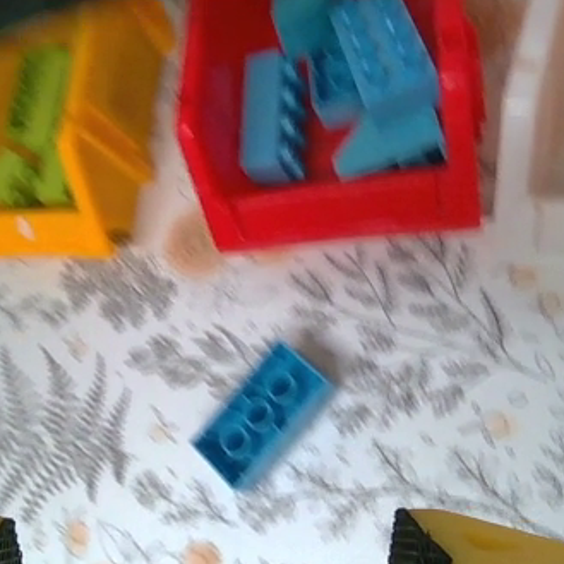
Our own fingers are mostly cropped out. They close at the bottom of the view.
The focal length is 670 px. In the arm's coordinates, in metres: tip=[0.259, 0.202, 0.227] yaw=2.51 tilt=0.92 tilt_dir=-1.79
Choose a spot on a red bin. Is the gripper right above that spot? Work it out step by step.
Red bin: pixel (330, 228)
Going straight down, the gripper lands at: (449, 549)
Error right in the picture: about -0.025 m
Error up in the picture: about 0.133 m
Picture right, in the arm's axes = (cos(yaw), sin(yaw)) = (cos(2.51), sin(2.51)) = (-0.807, 0.590)
Picture up, in the arm's axes = (-sin(yaw), cos(yaw)) = (-0.590, -0.807)
Move = error right * picture right + error up * picture up = -0.025 * (-0.807, 0.590) + 0.133 * (-0.590, -0.807) = (-0.058, -0.122) m
Goal = tip + move = (0.259, 0.202) + (-0.058, -0.122) = (0.201, 0.080) m
Length of the move = sqrt((-0.058)^2 + (-0.122)^2) = 0.135 m
Lined up (within 0.02 m)? 0.135 >= 0.02, so no
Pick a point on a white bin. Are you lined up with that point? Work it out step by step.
White bin: pixel (534, 136)
Going straight down, the gripper lands at: (449, 549)
Error right in the picture: about 0.059 m
Error up in the picture: about 0.133 m
Picture right, in the arm's axes = (cos(yaw), sin(yaw)) = (cos(2.51), sin(2.51)) = (-0.807, 0.590)
Picture up, in the arm's axes = (-sin(yaw), cos(yaw)) = (-0.590, -0.807)
Move = error right * picture right + error up * picture up = 0.059 * (-0.807, 0.590) + 0.133 * (-0.590, -0.807) = (-0.126, -0.073) m
Goal = tip + move = (0.259, 0.202) + (-0.126, -0.073) = (0.133, 0.129) m
Length of the move = sqrt((-0.126)^2 + (-0.073)^2) = 0.146 m
Lined up (within 0.02 m)? 0.146 >= 0.02, so no
